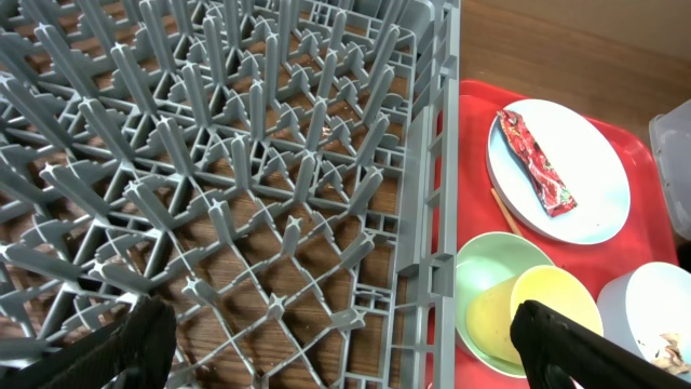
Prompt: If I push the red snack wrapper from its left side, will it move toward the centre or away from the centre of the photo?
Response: away from the centre

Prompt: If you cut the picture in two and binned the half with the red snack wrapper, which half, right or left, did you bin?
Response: right

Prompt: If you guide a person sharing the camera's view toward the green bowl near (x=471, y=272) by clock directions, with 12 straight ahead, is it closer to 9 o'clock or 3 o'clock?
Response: 3 o'clock

